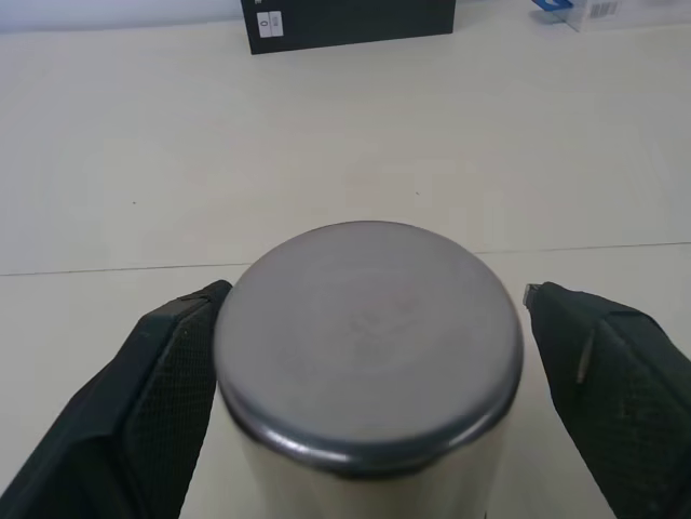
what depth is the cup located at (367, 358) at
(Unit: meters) 0.062 m.
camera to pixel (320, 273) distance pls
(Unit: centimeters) 7.1 cm.
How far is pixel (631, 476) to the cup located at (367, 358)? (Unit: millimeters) 43 mm.
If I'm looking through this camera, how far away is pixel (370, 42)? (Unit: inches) 16.5 in.
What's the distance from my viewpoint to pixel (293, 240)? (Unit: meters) 0.077 m.
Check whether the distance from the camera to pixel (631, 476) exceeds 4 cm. Yes.
